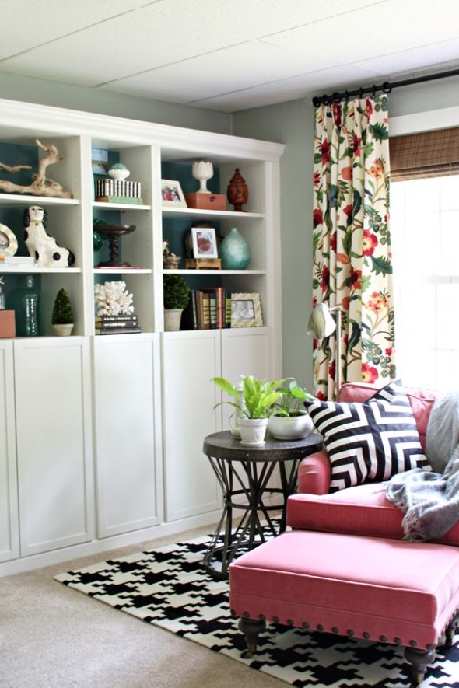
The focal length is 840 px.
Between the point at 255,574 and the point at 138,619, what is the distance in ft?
2.51

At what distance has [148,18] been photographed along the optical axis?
3452 mm

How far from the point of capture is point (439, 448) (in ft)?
12.1

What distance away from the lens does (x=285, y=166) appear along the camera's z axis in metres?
5.15

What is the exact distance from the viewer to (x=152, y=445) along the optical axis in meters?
4.61

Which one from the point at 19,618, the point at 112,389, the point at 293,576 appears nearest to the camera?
the point at 293,576

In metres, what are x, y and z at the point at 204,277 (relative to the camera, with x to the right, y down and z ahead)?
(-0.16, -0.42, 5.39)

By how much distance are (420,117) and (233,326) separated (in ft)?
5.23

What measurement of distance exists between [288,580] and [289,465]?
252 centimetres

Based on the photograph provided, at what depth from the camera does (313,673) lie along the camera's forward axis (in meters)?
2.89

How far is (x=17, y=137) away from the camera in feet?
13.9

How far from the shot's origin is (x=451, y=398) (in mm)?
3761

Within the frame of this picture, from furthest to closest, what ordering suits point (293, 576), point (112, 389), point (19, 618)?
point (112, 389)
point (19, 618)
point (293, 576)

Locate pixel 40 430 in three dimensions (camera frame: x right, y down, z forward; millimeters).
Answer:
(-930, 424, 4154)

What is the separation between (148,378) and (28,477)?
840 millimetres

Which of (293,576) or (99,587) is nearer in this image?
(293,576)

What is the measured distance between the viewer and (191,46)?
3.84m

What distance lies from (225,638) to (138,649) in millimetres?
331

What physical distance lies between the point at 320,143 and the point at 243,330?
118cm

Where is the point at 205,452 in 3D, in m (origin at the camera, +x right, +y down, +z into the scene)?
(-0.11, 0.50, 3.89)

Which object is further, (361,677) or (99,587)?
(99,587)

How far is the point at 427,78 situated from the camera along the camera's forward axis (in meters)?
4.33
